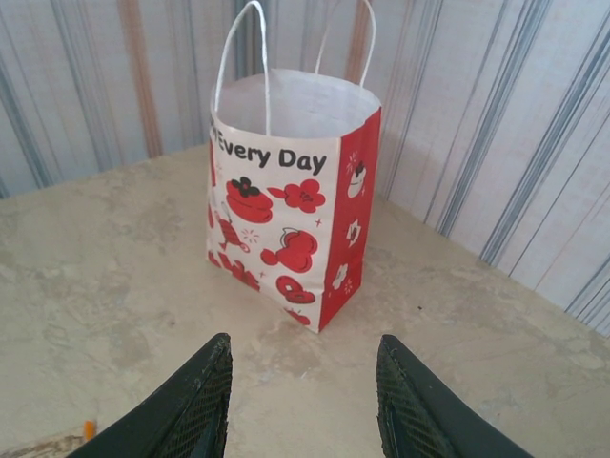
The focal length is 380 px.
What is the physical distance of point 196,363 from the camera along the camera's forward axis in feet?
0.255

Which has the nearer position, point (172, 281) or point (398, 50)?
point (172, 281)

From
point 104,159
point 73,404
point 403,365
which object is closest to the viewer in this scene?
point 403,365

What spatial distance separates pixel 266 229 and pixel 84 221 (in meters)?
0.383

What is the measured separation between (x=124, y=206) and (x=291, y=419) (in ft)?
1.506

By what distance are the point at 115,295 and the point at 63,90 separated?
42.2cm

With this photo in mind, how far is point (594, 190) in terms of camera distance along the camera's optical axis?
1.514ft

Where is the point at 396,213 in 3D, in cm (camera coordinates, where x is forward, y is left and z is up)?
(69.7, -17.5, 2.5)

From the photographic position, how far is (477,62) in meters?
0.515

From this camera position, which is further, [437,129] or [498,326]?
[437,129]

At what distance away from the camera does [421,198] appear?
0.666 m

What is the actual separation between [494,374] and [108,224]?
1.968 feet

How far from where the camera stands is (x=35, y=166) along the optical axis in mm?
709

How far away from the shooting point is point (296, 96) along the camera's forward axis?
1.644ft

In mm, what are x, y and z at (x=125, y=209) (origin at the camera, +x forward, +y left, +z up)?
(643, 305, 30)

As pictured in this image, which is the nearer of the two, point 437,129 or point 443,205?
point 437,129

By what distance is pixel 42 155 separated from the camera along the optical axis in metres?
0.705

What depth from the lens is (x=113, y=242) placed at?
1.896 ft

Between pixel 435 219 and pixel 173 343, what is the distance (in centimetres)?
46.7

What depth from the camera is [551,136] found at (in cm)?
47.8

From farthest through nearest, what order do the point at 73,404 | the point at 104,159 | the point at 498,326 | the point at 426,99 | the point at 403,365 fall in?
the point at 104,159
the point at 426,99
the point at 498,326
the point at 73,404
the point at 403,365

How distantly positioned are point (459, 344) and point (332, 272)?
0.202 meters

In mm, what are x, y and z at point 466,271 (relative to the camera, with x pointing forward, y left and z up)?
(589, -258, -70)
